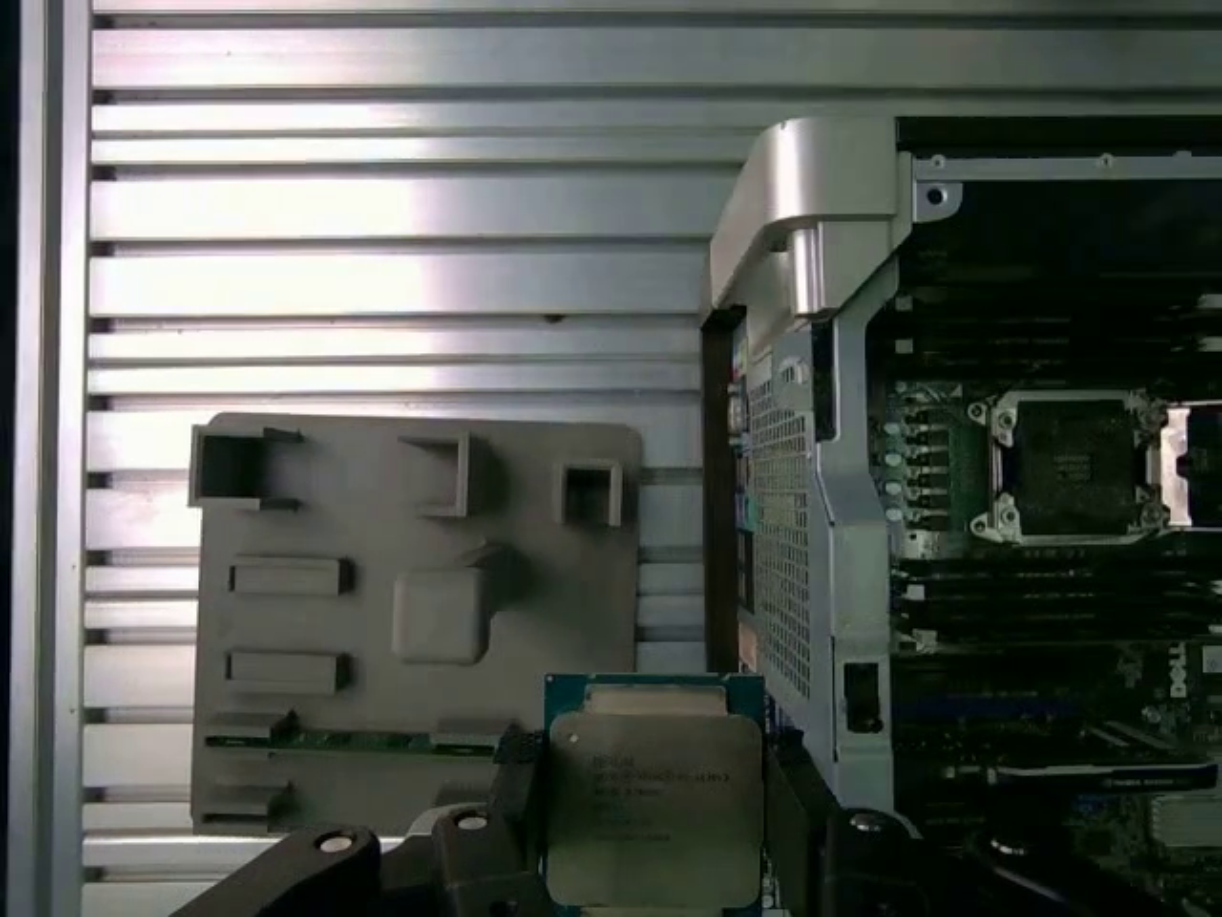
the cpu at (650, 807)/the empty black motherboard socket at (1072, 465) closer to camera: the cpu
